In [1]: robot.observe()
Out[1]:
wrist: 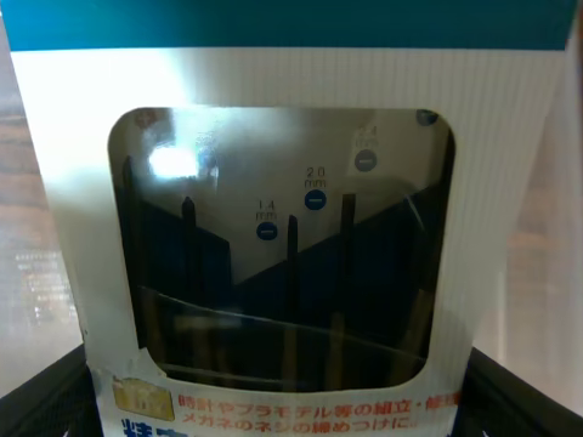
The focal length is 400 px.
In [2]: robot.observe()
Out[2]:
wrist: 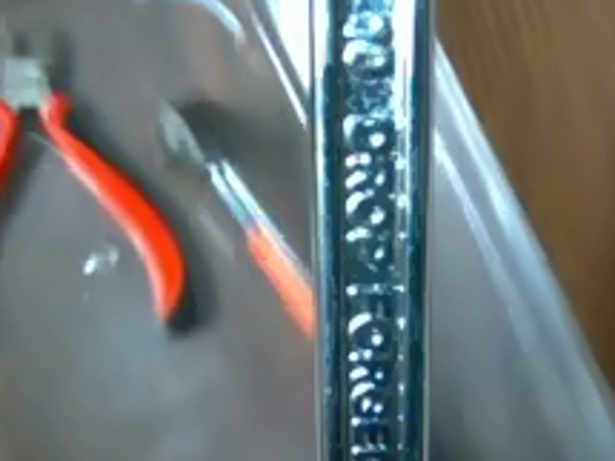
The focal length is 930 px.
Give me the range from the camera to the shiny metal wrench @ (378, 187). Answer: Approximately 7.3 centimeters
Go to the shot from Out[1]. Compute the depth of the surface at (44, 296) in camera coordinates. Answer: Approximately 17.7 centimeters
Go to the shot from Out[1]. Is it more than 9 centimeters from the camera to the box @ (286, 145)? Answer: No
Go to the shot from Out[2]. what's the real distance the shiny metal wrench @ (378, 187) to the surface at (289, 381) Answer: Approximately 23.7 centimeters
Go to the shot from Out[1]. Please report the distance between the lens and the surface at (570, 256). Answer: Approximately 17.9 centimeters
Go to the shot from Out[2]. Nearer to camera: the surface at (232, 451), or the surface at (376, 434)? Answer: The surface at (376, 434)
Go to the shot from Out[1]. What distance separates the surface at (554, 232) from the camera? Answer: Approximately 17.7 centimeters
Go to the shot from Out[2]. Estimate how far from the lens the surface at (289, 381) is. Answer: Approximately 30.4 centimeters
